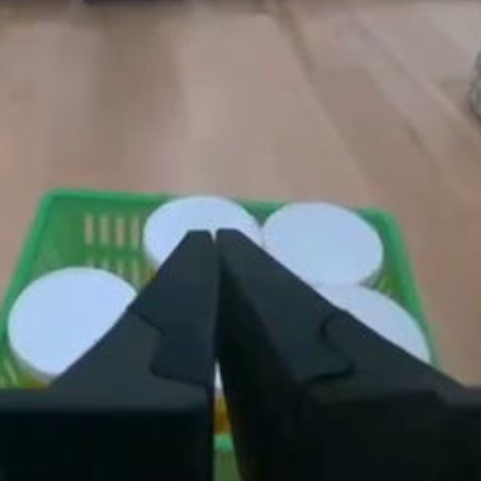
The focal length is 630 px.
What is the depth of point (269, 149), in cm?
39.9
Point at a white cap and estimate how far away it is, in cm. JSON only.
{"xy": [70, 306], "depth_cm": 21.0}
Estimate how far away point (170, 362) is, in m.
0.062
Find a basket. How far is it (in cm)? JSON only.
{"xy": [87, 221], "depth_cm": 28.0}
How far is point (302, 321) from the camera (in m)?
0.071
